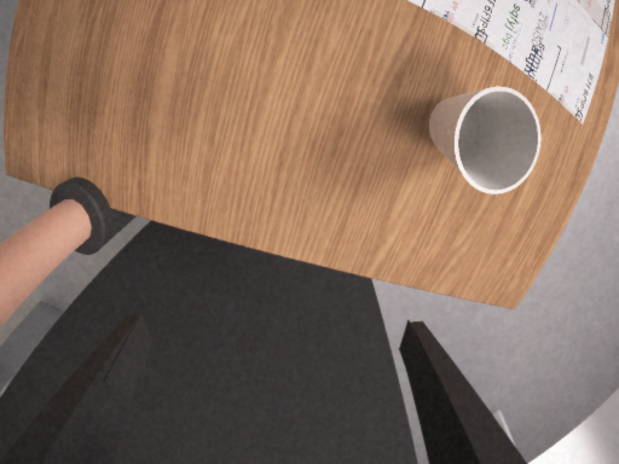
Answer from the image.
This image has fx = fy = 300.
Query: What left-right and up-down translation of the end effector aligns it with the cup, leaving depth alone?
Result: Right 179 mm, then up 61 mm.
Query: How far apart sideways are the gripper tips and the spot at [544, 191], and in what direction?
Result: Right 285 mm.
Query: Robot: what's my move to the spot at [270, 102] in my own frame, on all axes?
Result: Left 13 mm, then up 79 mm, then forward 180 mm.
Query: How much farther forward along the tool axis is the cup than the fingertips?
Result: 154 mm.
Query: Estimate the straight-line distance from the gripper tips to the spot at [17, 259].
Result: 228 mm.
Query: How far must I push the gripper forward so the fingertips line up with the spot at [544, 191]?
Result: 170 mm.
